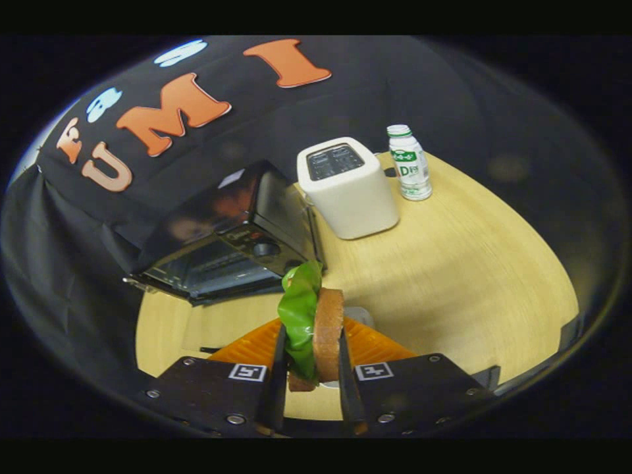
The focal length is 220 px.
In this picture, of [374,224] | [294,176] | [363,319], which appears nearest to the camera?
[363,319]

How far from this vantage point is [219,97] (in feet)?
1.297

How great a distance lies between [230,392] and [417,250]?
0.328 m

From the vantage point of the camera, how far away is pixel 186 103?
38.2 cm

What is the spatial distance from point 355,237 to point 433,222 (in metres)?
0.145

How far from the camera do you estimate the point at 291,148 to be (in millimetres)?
572

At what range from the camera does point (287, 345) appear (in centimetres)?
10.3

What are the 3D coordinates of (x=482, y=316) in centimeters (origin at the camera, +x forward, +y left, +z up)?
(19.8, -21.8, -11.6)

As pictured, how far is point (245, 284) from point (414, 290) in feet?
0.951

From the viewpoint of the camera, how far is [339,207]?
0.317 meters

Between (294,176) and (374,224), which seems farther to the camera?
(294,176)

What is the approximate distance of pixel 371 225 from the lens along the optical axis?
0.350 meters

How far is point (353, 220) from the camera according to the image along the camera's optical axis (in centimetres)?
34.1

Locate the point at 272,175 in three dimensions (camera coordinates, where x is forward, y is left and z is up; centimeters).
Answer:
(36.8, 7.7, 12.7)

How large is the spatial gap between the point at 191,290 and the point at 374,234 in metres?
0.426

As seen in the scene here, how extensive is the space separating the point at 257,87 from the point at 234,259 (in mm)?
488

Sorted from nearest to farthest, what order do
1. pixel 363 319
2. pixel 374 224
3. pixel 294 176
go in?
pixel 363 319 < pixel 374 224 < pixel 294 176

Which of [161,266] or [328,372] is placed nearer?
[328,372]

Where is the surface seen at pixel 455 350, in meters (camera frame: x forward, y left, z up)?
(0.190, -0.175, -0.159)

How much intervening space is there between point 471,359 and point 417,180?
334 millimetres

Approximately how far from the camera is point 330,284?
13.40 inches

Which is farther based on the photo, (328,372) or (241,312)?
(241,312)

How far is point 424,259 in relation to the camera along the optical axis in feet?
0.978
